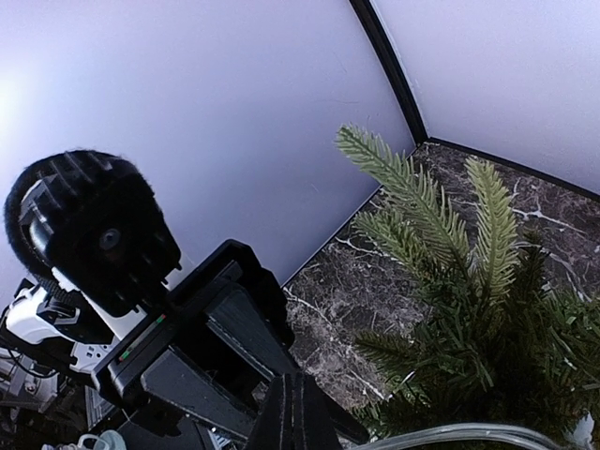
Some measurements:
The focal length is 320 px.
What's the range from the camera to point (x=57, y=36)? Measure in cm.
around 35.3 centimeters
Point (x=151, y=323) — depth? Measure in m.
around 0.127 meters
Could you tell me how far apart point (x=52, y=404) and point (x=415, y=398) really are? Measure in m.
around 1.390 meters
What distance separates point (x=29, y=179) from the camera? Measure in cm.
around 7.2 centimeters
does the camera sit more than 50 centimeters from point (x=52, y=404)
yes
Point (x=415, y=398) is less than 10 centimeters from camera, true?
no
